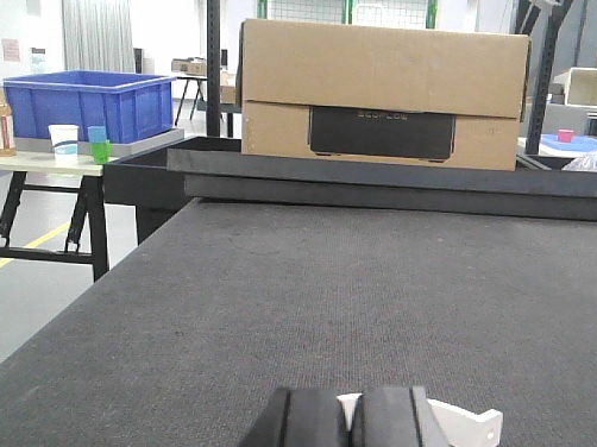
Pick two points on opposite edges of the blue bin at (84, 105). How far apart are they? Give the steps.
Physical size ≈ 42.4 cm
Opposite edges: (8, 101), (171, 110)
Size in pixels = √((171 − 8)² + (110 − 101)²) = 163 px
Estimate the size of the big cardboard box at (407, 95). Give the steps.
Physical size ≈ 45.3 cm
Opposite edges: (240, 86), (521, 102)
Size in pixels = √((521 − 240)² + (102 − 86)²) = 281 px
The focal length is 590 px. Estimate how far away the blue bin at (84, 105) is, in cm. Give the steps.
Depth = focal length × physical size / size in pixels = 590 × 42.4 / 163 = 153.5 cm
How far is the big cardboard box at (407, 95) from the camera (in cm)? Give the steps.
Depth = focal length × physical size / size in pixels = 590 × 45.3 / 281 = 95.1 cm
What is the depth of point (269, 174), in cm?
93.8
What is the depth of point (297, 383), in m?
0.443
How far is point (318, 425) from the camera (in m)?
0.093
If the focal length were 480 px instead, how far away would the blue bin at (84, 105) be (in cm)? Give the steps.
Depth = focal length × physical size / size in pixels = 480 × 42.4 / 163 = 124.9 cm
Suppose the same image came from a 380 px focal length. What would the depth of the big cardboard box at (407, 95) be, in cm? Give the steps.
Depth = focal length × physical size / size in pixels = 380 × 45.3 / 281 = 61.3 cm
